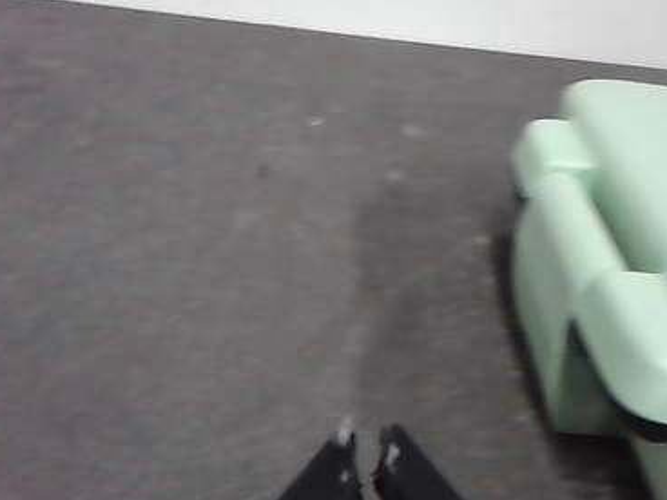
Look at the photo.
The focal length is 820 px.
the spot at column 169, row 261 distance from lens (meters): 0.38
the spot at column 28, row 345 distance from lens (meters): 0.32
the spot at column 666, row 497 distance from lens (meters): 0.24
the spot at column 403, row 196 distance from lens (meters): 0.46
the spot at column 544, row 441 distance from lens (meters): 0.30
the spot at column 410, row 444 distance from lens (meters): 0.11
